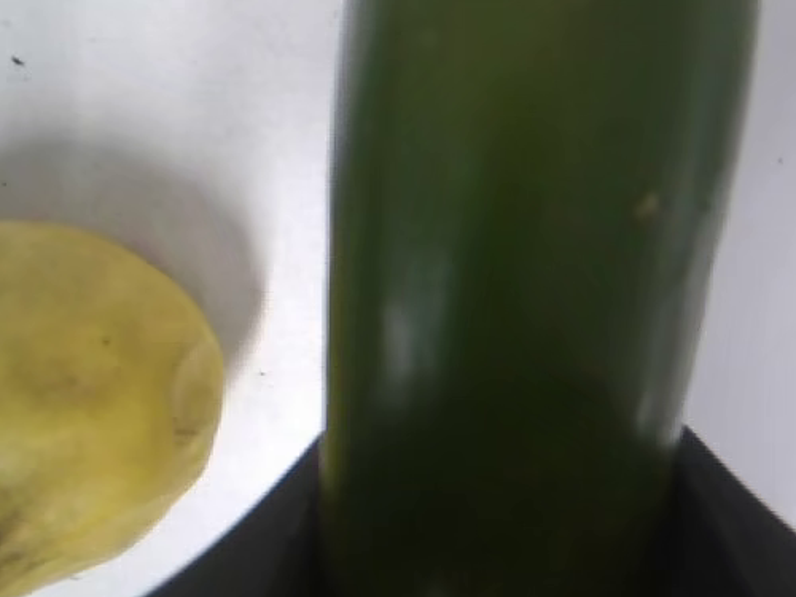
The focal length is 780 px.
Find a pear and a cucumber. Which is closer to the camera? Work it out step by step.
Pear: pixel (89, 406), depth: about 13.3 cm
Cucumber: pixel (535, 325), depth: about 7.3 cm
Depths: 7.3 < 13.3
Closer to the camera: cucumber
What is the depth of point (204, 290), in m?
0.18
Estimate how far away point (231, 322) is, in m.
0.18
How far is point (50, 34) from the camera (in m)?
0.15
